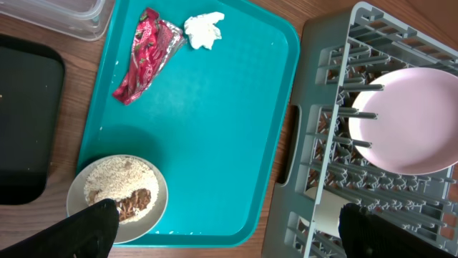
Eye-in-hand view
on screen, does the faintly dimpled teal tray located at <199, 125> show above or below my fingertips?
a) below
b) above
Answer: b
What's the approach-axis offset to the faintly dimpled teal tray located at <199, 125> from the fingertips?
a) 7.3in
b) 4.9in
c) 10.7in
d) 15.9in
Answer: c
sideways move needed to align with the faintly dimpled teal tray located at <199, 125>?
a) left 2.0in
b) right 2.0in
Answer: a
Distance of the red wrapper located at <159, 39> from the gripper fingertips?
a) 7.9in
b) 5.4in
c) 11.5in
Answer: c
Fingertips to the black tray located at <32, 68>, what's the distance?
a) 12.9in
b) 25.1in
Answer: a
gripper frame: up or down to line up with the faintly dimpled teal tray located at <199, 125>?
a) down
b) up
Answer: a
